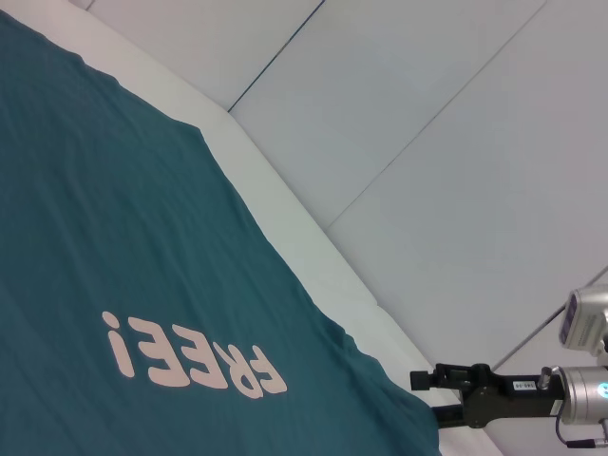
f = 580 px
<question>I'm trying to tell which is farther from the camera, the surface at [256, 251] or the surface at [471, 38].
A: the surface at [256, 251]
B: the surface at [471, 38]</question>
<answer>B</answer>
<question>What's the depth of the surface at [521, 130] in this frame?
A: 197.9 cm
B: 93.3 cm
C: 420.1 cm</question>
<answer>B</answer>
<question>How much greater is the camera distance to the surface at [513, 313] than to the surface at [75, 429]?
A: 116.7 cm
B: 61.6 cm</question>
<answer>B</answer>
